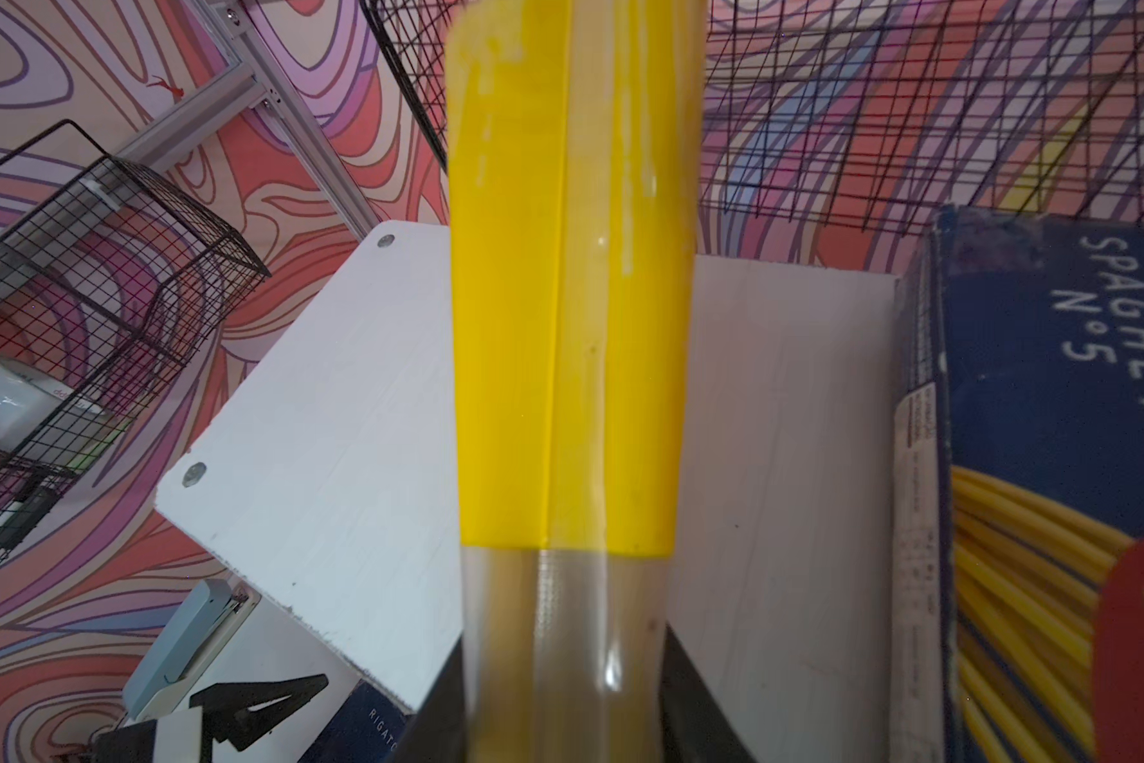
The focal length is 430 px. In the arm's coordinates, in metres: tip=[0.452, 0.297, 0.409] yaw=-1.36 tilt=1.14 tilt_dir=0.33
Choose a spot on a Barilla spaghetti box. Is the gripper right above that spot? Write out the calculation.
Barilla spaghetti box: at (1047, 549)
Where the gripper would land: (591, 651)
Error right in the picture ≈ 0.099 m
Error up in the picture ≈ 0.008 m
Picture right, in the arm's axes = (cos(yaw), sin(yaw)) = (cos(-1.36), sin(-1.36)) = (0.209, -0.978)
Picture up, in the arm's axes = (-sin(yaw), cos(yaw)) = (0.978, 0.209)
Move = error right × picture right + error up × picture up = 0.099 × (0.209, -0.978) + 0.008 × (0.978, 0.209) = (0.029, -0.095) m
Target = tip + move = (0.452, 0.297) + (0.029, -0.095) = (0.481, 0.202) m
Length of the move = √(0.029² + (-0.095)²) = 0.099 m
Lined up (within 0.02 m)? 0.099 ≥ 0.02, so no
